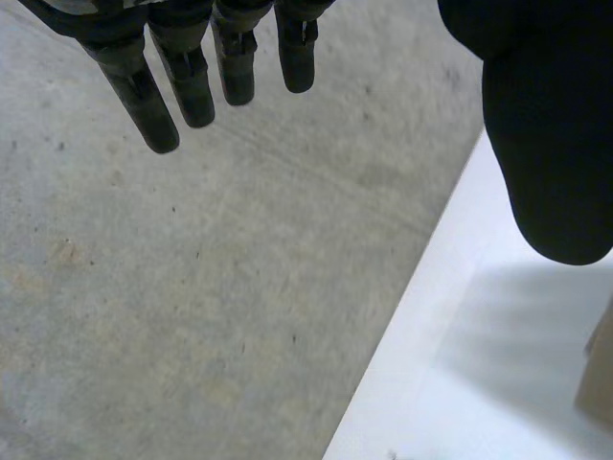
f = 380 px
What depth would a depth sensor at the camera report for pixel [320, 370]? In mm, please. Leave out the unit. 479
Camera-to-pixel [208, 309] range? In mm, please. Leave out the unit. 480
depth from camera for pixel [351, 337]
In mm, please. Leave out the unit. 485
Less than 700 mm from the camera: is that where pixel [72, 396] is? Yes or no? yes
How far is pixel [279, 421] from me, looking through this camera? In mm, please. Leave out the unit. 471
